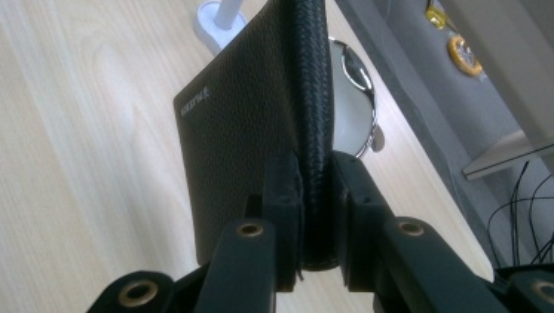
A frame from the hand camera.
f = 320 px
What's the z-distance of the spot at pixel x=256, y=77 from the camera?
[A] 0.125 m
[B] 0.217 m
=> A
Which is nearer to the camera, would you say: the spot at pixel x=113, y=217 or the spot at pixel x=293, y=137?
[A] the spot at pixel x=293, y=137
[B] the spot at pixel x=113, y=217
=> A
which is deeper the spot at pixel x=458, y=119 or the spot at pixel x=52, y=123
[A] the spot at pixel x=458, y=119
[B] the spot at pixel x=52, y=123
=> A
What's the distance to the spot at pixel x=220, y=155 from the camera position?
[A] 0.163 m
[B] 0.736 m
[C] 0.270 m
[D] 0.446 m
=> A
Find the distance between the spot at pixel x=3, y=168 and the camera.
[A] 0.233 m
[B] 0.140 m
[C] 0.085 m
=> A
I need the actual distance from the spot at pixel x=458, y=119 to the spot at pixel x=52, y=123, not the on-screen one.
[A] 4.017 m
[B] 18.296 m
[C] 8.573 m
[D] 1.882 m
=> D
